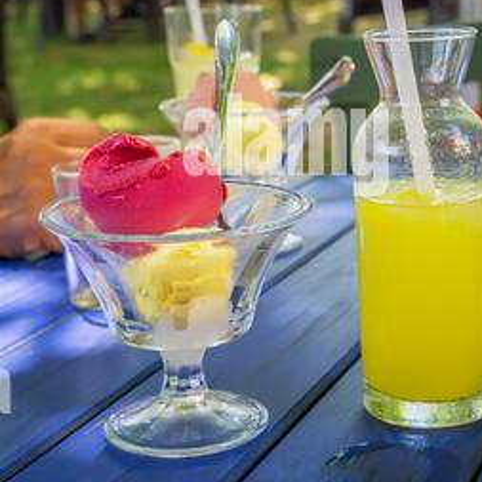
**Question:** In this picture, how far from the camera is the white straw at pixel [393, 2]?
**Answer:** 84.9 centimetres

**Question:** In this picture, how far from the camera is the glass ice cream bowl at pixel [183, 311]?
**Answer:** 85.3 centimetres

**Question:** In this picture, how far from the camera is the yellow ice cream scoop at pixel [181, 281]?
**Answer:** 84.5 centimetres

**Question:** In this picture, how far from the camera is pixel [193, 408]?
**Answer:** 89.8 centimetres

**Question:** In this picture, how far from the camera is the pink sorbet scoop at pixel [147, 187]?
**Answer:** 84.8 centimetres

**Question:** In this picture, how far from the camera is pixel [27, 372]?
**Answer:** 98.0 centimetres

